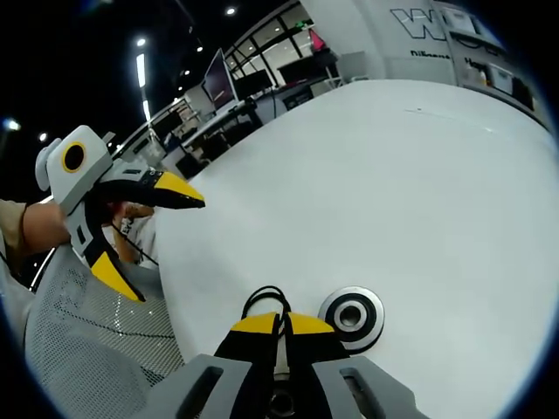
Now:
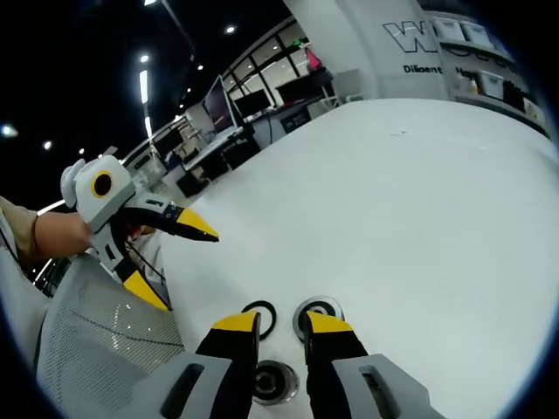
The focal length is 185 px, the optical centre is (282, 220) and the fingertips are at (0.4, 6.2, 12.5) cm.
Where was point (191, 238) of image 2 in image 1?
[174, 207]
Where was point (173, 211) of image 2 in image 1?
[151, 176]
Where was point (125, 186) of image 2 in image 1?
[100, 158]
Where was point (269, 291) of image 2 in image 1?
[274, 277]
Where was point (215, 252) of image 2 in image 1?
[210, 233]
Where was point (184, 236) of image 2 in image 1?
[166, 206]
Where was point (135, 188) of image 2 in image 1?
[113, 161]
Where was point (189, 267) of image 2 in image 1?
[182, 250]
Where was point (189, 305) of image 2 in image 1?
[181, 294]
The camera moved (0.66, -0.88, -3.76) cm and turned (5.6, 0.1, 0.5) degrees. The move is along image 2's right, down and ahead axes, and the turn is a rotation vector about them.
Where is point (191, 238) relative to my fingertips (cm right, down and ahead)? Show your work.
Same point in image 1: (174, 207)
Lens distortion: too large to triangulate
Estimated depth ~ 17.4 cm
Right of the camera ~ -9.3 cm
Down from the camera ~ 1.9 cm
From the fingertips = (right, down, depth) - fingertips = (-9.3, 1.9, 17.4) - (0.4, 6.2, 12.5) = (-9.7, -4.3, 4.9) cm
If I closed now, would that point be between the fingertips? no
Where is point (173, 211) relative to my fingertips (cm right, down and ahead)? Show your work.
Same point in image 1: (151, 176)
Lens distortion: too large to triangulate
Estimated depth ~ 17.4 cm
Right of the camera ~ -11.7 cm
Down from the camera ~ -0.9 cm
From the fingertips = (right, down, depth) - fingertips = (-11.7, -0.9, 17.4) - (0.4, 6.2, 12.5) = (-12.1, -7.1, 4.9) cm
If I closed now, would that point be between the fingertips? no
